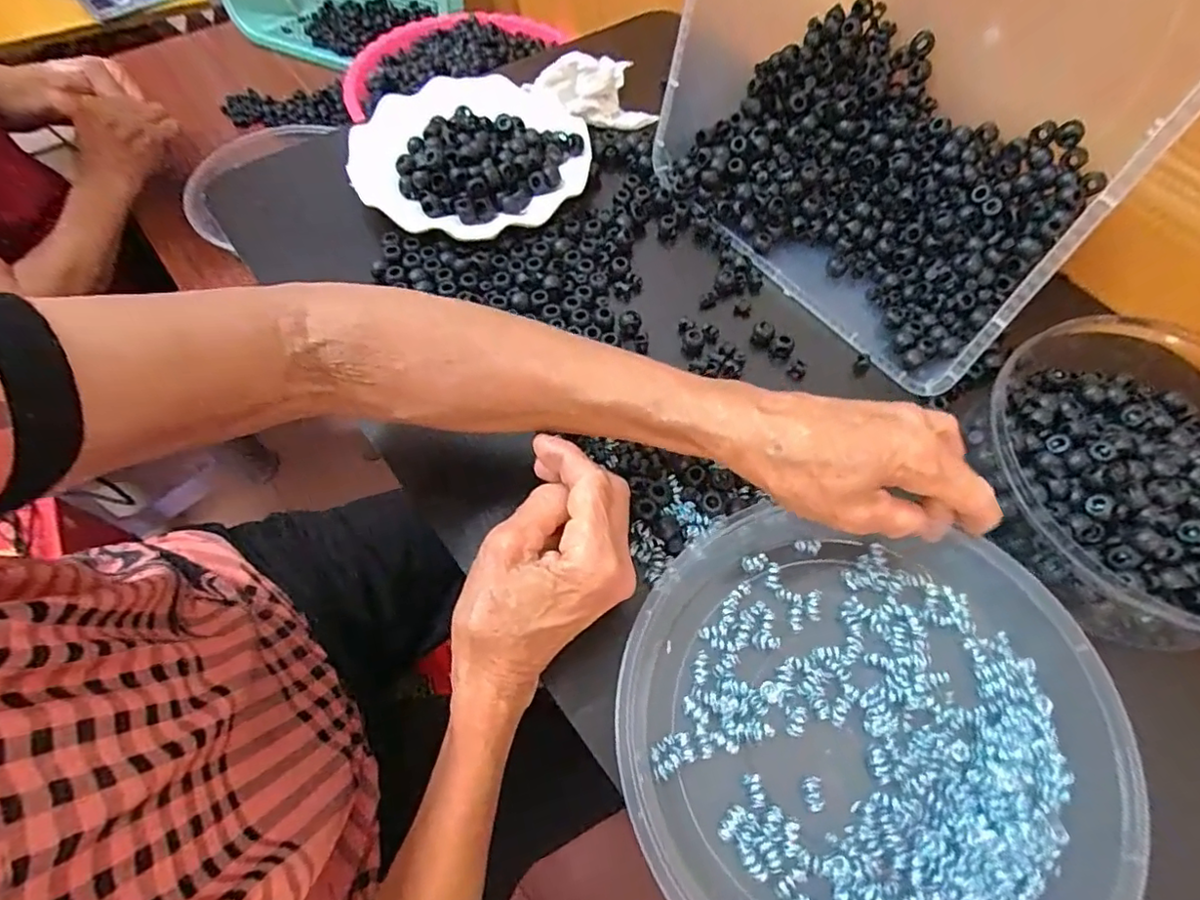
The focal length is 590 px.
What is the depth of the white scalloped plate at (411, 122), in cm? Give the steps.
Edge pixels: (346, 162), (591, 160)
Physical span ≈ 19.5 cm
Apparent span = √((591 − 346)² + (162 − 160)²) = 245 px
Depth = focal length × physical span ÷ apparent span = 590 × 19.5 ÷ 245 = 47.0 cm
